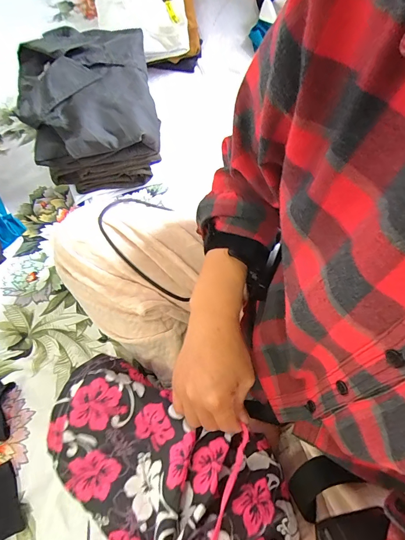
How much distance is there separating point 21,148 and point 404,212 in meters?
0.67

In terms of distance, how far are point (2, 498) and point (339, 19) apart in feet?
1.92

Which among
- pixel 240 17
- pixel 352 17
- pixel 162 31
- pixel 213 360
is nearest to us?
pixel 352 17

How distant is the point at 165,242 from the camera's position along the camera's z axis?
1.404 ft

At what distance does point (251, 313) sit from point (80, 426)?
9.20 inches

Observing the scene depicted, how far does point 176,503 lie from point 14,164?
607 mm

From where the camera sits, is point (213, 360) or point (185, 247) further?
point (185, 247)

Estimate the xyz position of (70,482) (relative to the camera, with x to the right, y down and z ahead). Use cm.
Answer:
(-15.1, 24.2, 37.5)

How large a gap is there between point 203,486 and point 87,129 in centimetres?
47.4

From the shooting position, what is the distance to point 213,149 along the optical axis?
845mm

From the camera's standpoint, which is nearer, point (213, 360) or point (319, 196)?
point (319, 196)

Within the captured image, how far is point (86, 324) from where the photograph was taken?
0.52 m

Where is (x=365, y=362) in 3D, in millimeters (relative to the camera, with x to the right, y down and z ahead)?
(105, 59, 211)

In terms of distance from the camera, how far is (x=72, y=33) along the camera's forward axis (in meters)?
0.54

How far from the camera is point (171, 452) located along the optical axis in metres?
0.35

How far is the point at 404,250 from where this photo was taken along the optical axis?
15.3 centimetres

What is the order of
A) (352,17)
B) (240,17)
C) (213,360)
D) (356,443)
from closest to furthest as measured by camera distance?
(352,17), (356,443), (213,360), (240,17)

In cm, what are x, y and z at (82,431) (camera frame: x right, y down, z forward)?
(-13.2, 17.8, 36.4)

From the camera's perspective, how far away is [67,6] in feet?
2.26

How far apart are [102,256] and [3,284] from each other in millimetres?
239

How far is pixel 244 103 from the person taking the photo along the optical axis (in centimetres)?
33.8

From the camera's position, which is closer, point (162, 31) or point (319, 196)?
point (319, 196)

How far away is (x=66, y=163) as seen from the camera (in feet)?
1.69
